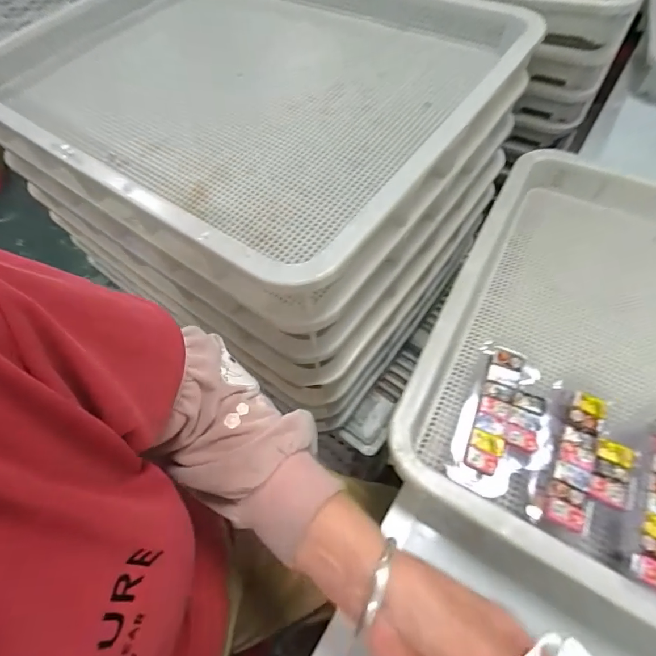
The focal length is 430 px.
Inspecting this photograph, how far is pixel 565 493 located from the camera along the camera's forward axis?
36.8 centimetres

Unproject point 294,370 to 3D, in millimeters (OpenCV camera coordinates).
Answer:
(-39, 46, 480)

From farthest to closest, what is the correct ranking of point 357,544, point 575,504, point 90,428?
point 575,504, point 357,544, point 90,428

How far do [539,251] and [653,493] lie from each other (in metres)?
0.345

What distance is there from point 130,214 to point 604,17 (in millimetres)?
720

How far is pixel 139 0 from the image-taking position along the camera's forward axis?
2.144 feet

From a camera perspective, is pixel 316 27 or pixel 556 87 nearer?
pixel 316 27

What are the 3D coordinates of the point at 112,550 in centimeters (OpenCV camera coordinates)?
(-11.0, 11.1, 21.9)

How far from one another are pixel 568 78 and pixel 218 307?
703mm

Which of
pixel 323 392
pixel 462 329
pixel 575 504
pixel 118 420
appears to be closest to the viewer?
pixel 118 420

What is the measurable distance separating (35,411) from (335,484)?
0.644 feet

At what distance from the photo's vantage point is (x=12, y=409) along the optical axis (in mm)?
159

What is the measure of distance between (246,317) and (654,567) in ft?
1.274

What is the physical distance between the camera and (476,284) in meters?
0.491

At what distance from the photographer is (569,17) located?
62.2 centimetres

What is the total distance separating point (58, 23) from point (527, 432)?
0.845 m

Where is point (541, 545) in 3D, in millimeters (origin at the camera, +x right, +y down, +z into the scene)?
(166, 168, 360)

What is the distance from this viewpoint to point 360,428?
2.305 ft

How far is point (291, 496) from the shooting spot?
30.0 cm

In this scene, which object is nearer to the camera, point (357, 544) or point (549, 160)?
point (357, 544)

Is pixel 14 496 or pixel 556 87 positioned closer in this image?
pixel 14 496

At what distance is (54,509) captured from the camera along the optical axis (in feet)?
0.601

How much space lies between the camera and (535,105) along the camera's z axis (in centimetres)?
76.7
